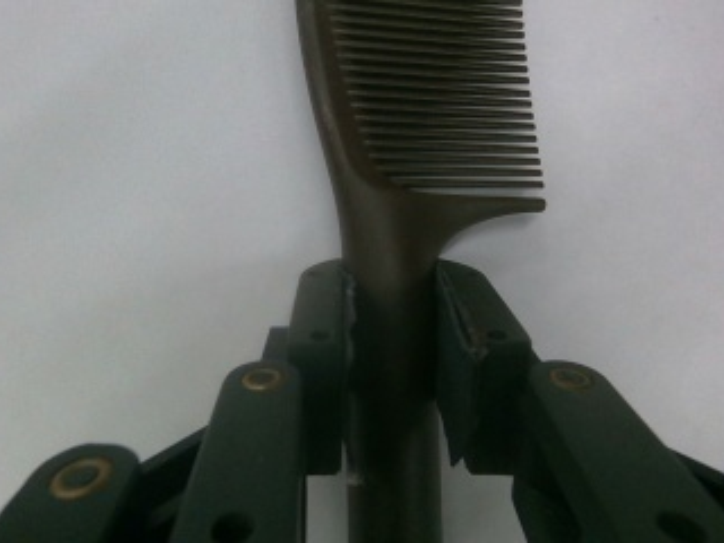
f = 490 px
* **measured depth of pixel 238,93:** 11 centimeters
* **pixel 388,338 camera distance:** 9 centimeters
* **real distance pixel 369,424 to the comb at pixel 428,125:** 6 centimeters
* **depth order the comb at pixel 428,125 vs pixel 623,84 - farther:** pixel 623,84
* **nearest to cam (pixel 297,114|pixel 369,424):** pixel 369,424
